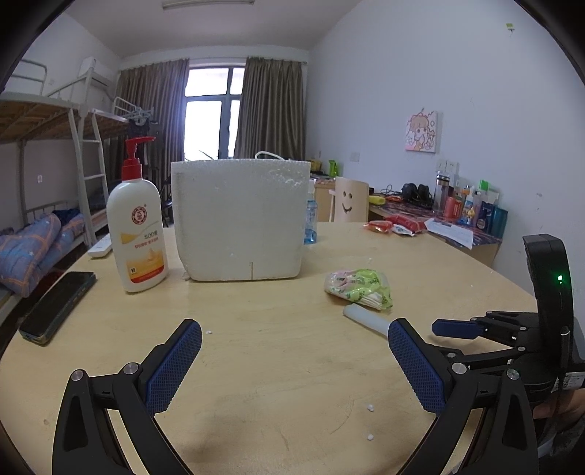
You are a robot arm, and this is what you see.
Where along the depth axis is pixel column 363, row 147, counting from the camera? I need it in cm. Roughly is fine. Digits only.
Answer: 191
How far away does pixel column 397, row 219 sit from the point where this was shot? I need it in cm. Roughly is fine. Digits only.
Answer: 65
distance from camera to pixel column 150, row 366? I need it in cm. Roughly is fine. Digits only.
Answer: 7
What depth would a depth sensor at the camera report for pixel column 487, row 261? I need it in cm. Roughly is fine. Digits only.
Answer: 80
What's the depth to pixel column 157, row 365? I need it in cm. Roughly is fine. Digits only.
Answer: 7
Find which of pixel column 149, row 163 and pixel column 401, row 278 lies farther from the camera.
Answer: pixel column 149, row 163
